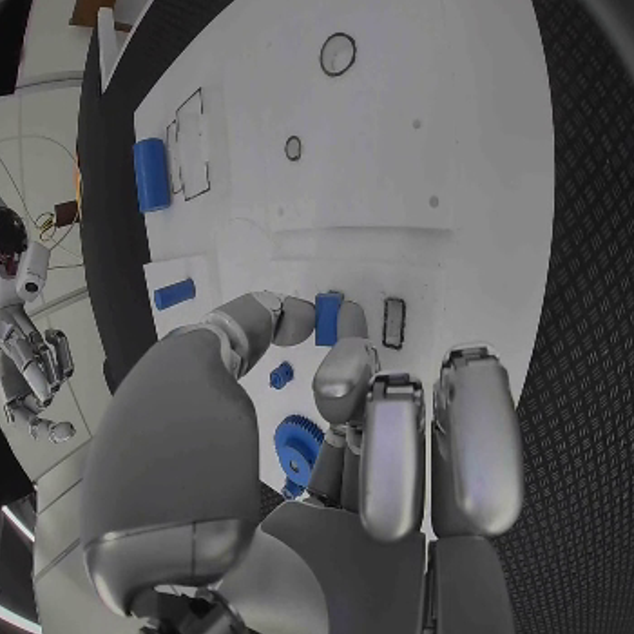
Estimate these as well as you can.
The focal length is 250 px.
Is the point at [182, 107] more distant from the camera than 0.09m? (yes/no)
Yes

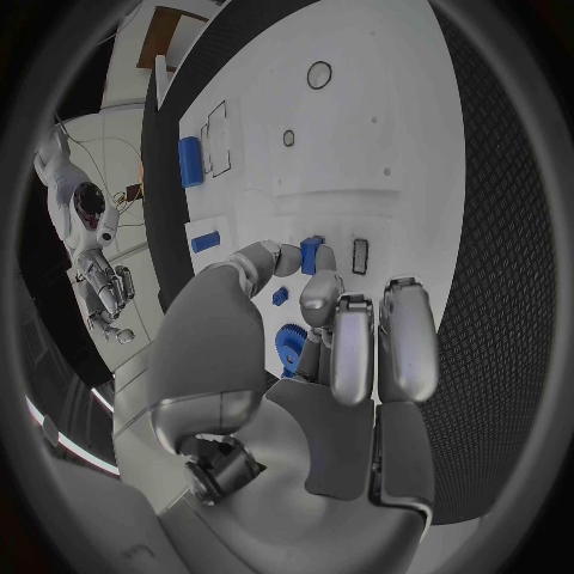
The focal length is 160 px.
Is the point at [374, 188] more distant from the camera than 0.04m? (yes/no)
Yes

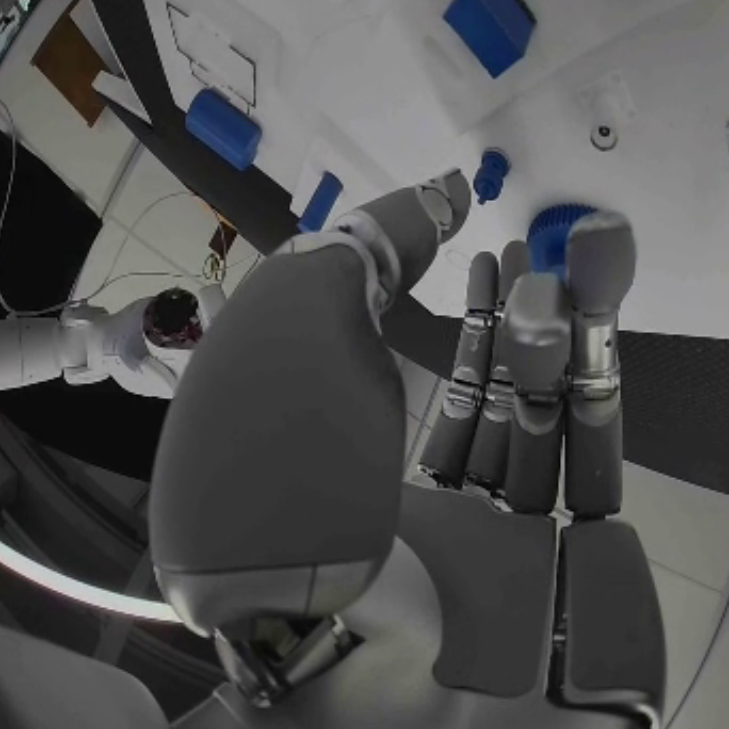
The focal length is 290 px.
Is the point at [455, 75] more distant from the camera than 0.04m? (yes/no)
Yes

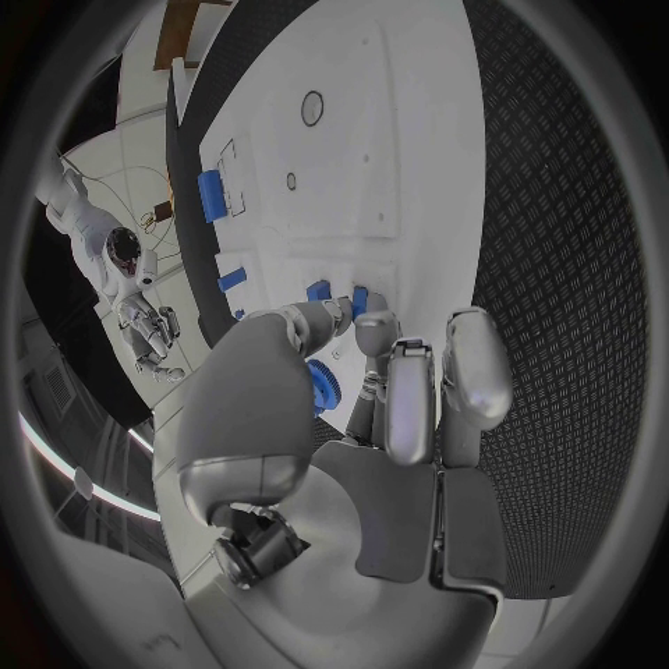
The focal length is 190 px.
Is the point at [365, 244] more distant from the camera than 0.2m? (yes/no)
No

